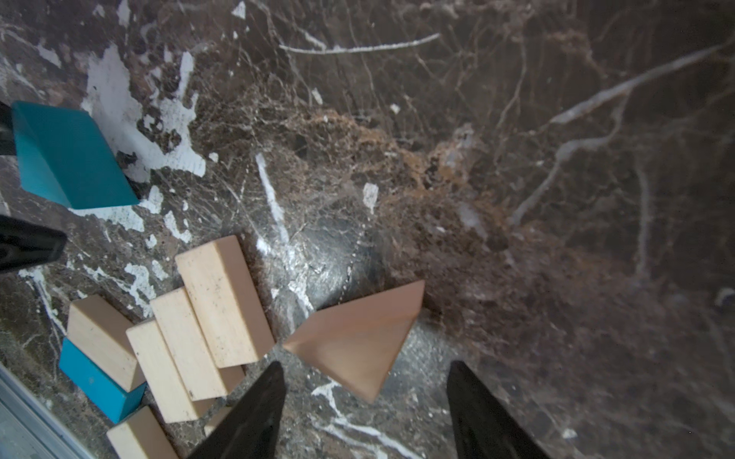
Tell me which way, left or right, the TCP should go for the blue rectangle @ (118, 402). Left.
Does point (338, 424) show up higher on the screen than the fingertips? No.
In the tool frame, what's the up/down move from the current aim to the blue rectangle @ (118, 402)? Down by 8.2 cm.
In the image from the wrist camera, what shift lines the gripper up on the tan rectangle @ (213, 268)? Left by 7.5 cm, up by 1.7 cm.
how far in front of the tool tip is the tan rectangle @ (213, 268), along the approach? Approximately 4.1 cm.
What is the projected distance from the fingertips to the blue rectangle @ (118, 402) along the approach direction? Approximately 4.0 cm.
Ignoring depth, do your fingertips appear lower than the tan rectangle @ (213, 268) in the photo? Yes.
